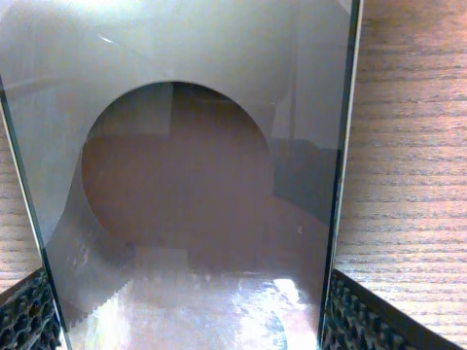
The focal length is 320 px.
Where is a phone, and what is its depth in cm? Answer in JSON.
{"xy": [175, 98], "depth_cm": 7.7}
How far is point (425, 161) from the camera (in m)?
0.083
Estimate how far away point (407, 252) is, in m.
0.092
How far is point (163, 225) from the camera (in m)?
0.090
